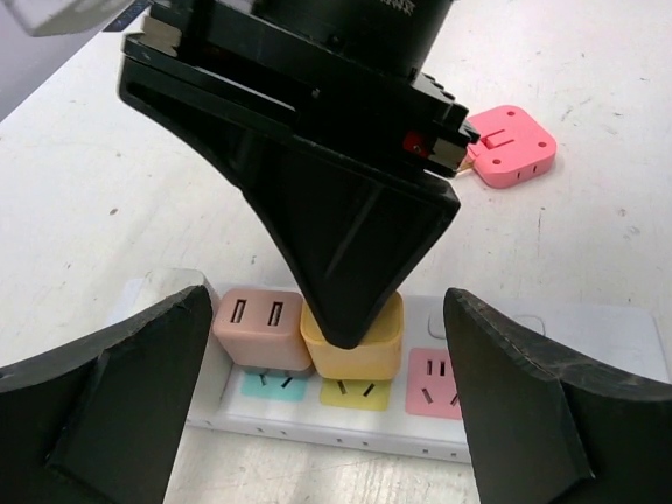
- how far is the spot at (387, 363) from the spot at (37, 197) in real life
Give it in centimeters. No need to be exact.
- Estimated: 36 cm.
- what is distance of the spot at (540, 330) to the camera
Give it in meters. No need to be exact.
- Roughly 0.23 m from the viewpoint.
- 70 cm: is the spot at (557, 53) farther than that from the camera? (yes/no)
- No.
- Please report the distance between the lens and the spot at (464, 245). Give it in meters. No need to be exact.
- Somewhere near 0.30 m.
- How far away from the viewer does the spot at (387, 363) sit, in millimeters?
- Somewhere near 200 mm.
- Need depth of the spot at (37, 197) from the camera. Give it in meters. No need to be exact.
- Roughly 0.40 m from the viewpoint.
